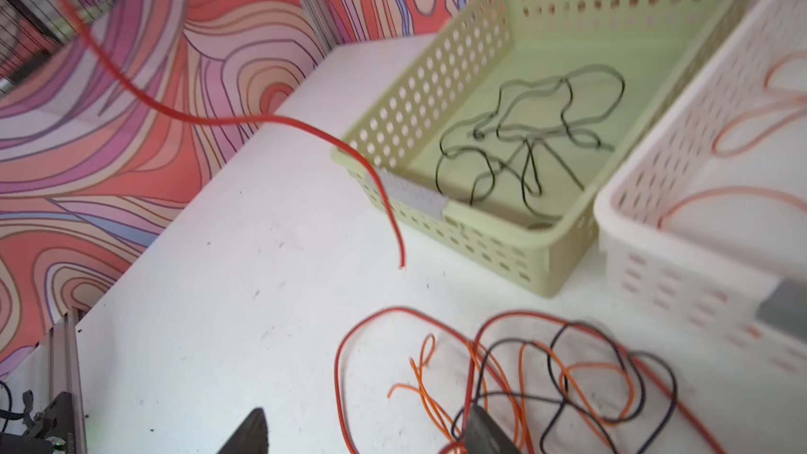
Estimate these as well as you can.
Suppose the white basket @ (644,191) gets bumped rightward in the photo. Does that move it toward the centre?
1) yes
2) no
Answer: 2
If this photo were flipped left to right, which half would the part of the white basket @ (644,191) appear in, left or right?
1) left
2) right
Answer: 1
